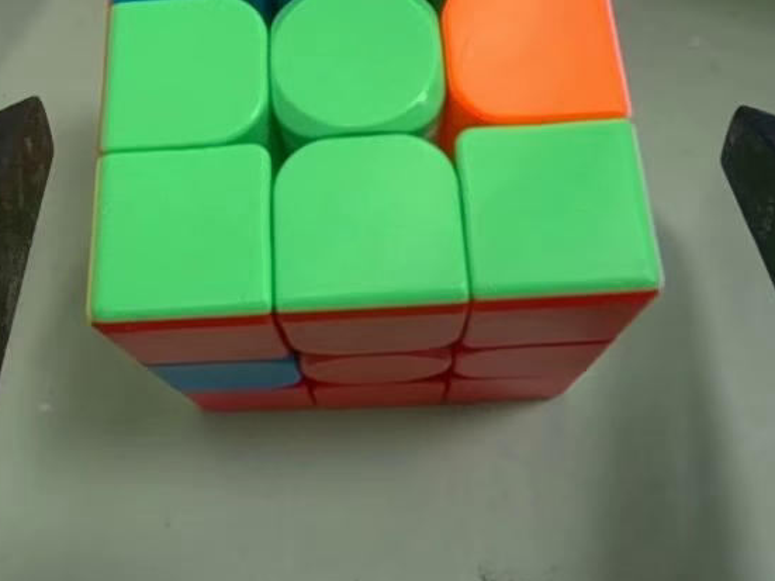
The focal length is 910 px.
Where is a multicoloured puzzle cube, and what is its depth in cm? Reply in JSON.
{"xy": [350, 72], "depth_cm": 9.6}
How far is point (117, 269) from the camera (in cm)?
9.0
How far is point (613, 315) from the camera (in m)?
0.09
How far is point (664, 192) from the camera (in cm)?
14.8
